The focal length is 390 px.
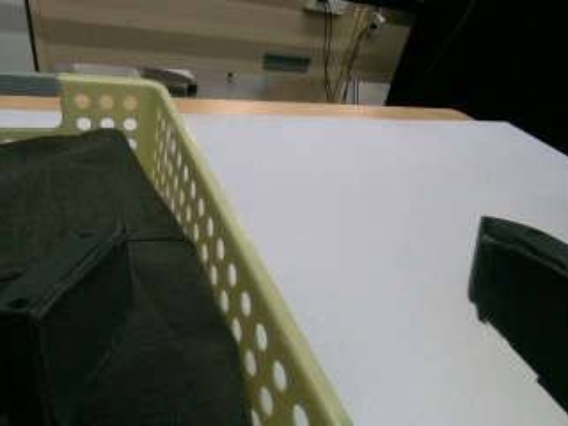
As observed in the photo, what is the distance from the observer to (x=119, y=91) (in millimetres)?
252

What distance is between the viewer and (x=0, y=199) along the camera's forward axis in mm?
166

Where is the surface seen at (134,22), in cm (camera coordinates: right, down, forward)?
(-50.5, -64.2, 126.1)

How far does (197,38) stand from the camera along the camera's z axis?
137.6 centimetres

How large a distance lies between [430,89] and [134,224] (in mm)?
1517

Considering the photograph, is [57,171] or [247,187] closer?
[57,171]

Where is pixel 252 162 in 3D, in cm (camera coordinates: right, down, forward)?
(-3.1, -4.9, 37.3)

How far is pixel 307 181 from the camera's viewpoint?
0.367 meters

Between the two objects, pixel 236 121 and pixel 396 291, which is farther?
pixel 236 121

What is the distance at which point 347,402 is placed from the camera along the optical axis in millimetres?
196

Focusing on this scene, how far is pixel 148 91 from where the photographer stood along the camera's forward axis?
25.8 cm

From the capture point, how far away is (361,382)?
0.208m

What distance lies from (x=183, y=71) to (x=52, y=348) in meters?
2.254

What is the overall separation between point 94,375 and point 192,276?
3.37 inches

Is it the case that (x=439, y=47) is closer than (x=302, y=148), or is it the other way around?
(x=302, y=148)

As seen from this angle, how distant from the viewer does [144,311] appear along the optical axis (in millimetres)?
129

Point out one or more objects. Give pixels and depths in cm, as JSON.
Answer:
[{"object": "basket wall", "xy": [213, 231], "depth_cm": 17.2}, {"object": "dark cloth", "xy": [18, 194], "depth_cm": 17.2}]

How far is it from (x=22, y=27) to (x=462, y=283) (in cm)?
135.9
